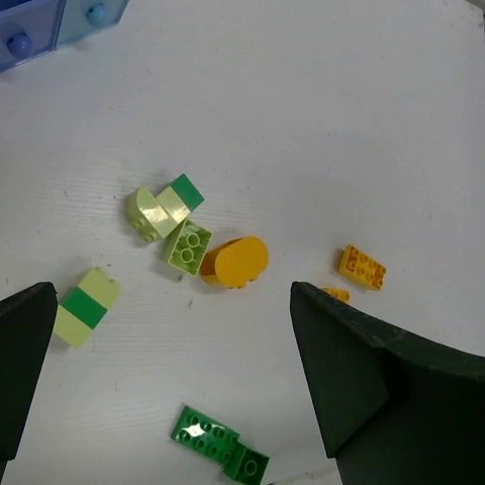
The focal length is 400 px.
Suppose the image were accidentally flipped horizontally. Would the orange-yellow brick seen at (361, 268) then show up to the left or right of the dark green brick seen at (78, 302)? Left
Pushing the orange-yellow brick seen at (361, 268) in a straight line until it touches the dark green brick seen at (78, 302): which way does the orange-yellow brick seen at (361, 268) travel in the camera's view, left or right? Left
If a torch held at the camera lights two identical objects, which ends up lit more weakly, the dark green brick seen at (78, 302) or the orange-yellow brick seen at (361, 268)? The orange-yellow brick
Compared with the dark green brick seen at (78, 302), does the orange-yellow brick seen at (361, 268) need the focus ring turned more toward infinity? Yes
